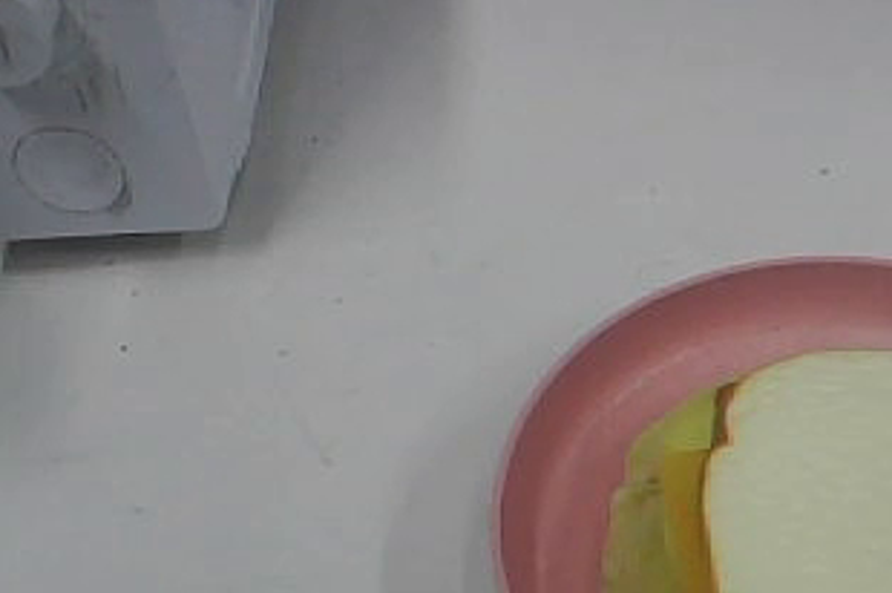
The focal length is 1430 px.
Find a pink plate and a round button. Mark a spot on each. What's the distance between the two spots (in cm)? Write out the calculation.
Pink plate: pixel (706, 332), depth ≈ 47.4 cm
Round button: pixel (64, 168), depth ≈ 49.0 cm
Difference in the image plane ≈ 22.4 cm
Depth difference = 49.0 − 47.4 = 1.6 cm
Distance = √(difference in the image plane² + depth difference²) = √(22.4² + 1.6²) = 22.5 cm
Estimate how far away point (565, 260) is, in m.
0.526
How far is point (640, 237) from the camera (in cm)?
53.2
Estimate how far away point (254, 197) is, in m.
0.553
